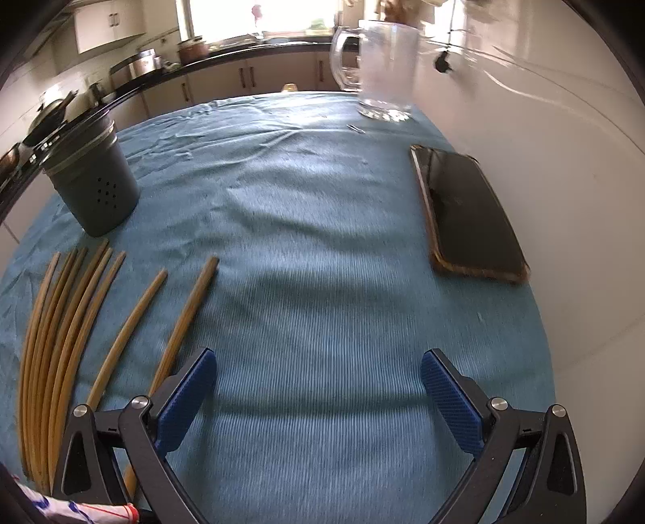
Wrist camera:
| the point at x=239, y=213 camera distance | 0.17 m. |
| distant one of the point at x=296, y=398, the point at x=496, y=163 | The point at x=496, y=163. |
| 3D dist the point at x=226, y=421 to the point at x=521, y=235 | 0.37 m. |
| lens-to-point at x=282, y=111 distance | 0.30 m. |
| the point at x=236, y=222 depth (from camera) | 0.17 m. |
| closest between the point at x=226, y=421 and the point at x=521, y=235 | The point at x=226, y=421. |
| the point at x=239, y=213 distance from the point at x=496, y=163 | 0.38 m. |
